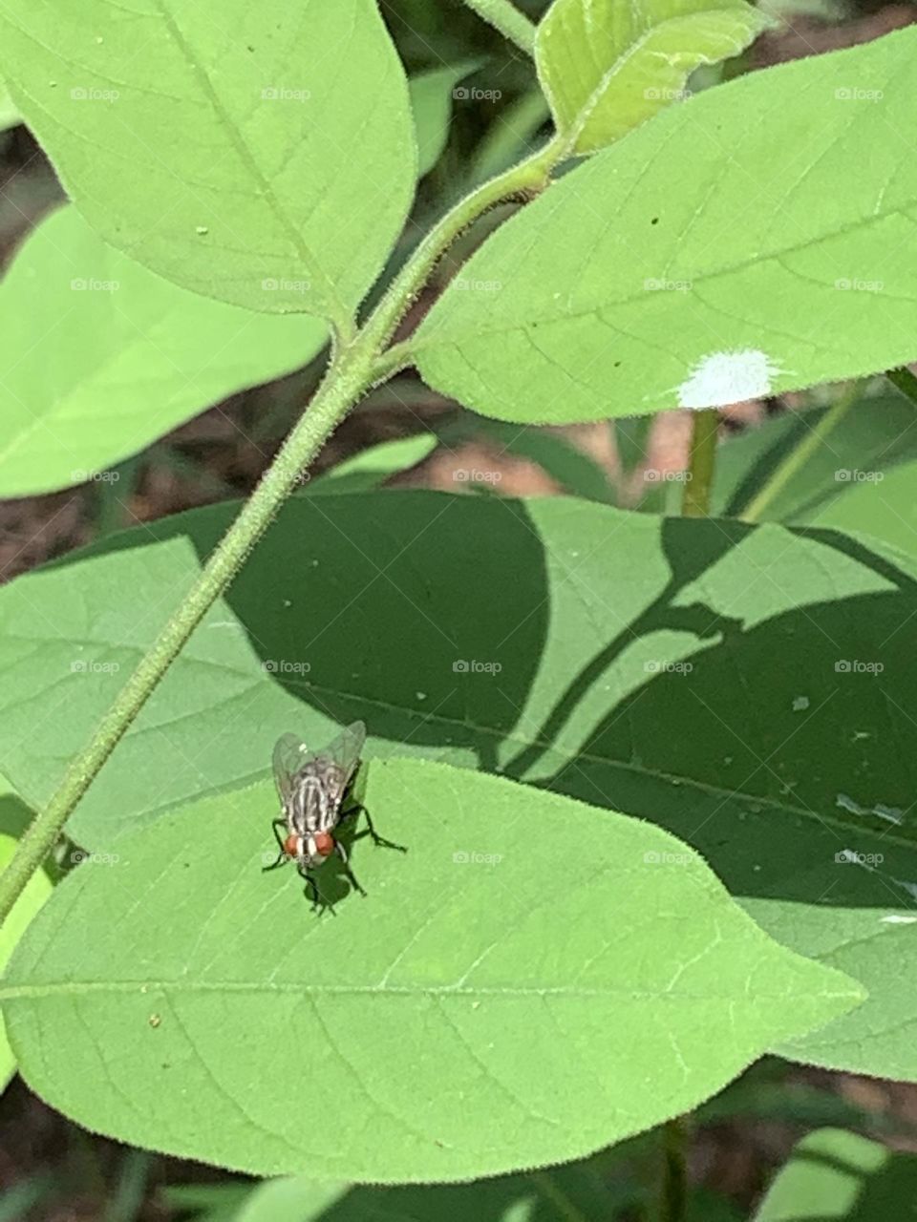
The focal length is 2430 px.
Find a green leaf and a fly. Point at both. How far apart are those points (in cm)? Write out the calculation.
Green leaf: at (374, 465), depth ≈ 21.5 cm
Fly: at (319, 802), depth ≈ 14.3 cm
Gap in the image plane ≈ 2.4 cm
Depth gap = 21.5 − 14.3 = 7.2 cm
Distance = √(gap in the image plane² + depth gap²) = √(2.4² + 7.2²) = 7.6 cm
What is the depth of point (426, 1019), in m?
0.115
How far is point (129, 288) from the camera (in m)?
0.201
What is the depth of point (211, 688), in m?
0.161
